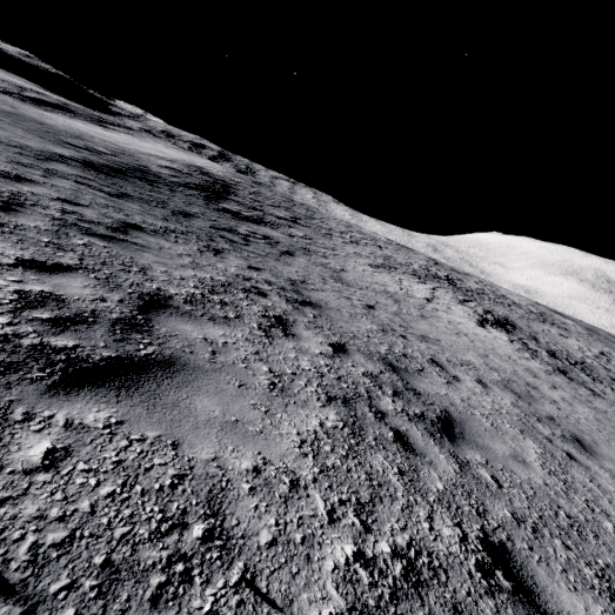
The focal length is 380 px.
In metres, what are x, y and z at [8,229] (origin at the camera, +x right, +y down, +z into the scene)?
(-3.51, -0.91, 4.23)

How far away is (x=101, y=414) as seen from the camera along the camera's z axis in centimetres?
218

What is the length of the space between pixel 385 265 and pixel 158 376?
23.0 metres

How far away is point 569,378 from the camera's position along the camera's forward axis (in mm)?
14958

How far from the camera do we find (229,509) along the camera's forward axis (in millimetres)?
2001

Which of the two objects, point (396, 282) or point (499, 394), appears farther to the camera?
point (396, 282)

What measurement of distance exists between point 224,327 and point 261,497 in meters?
2.66

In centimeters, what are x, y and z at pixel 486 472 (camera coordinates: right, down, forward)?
(193, 178, 420)

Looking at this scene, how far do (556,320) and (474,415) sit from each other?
36898 millimetres

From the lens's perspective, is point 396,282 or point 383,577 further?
point 396,282

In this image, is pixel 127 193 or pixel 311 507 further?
pixel 127 193

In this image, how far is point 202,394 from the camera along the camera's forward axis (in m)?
2.93

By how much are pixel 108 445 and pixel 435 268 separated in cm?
3618

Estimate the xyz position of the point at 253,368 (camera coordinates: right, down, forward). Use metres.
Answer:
(-0.56, 0.63, 3.85)

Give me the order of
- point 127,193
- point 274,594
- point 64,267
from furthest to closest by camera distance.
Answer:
1. point 127,193
2. point 64,267
3. point 274,594

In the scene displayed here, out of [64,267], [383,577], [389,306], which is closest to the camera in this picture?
[383,577]

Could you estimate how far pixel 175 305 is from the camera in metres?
4.53

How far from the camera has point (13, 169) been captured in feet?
24.0

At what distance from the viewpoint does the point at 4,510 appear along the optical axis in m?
1.43

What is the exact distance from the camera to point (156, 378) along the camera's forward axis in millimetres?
2832

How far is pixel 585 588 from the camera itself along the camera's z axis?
2988 millimetres

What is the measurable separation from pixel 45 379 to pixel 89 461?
73 centimetres

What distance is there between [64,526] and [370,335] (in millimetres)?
7167
